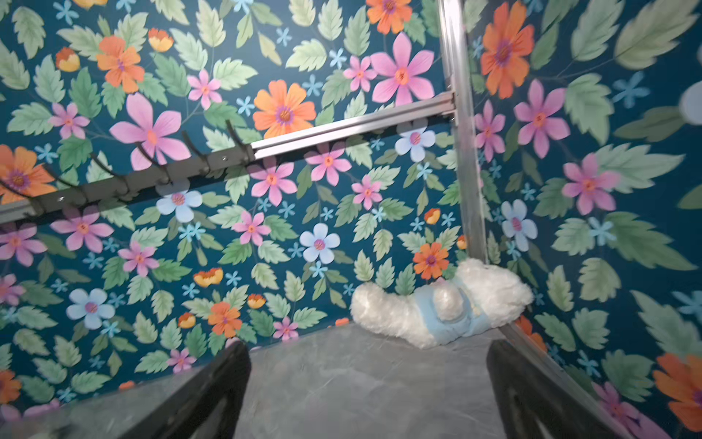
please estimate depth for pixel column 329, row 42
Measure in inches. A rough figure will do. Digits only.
17
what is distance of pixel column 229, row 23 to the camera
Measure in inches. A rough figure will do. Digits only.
17
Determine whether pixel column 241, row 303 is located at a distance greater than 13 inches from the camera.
Yep
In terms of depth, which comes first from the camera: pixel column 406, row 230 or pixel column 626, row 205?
pixel column 626, row 205
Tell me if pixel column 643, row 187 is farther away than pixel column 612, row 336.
Nope
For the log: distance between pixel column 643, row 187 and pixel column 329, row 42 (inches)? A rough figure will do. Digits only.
19
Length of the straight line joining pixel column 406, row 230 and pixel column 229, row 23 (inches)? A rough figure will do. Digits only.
19
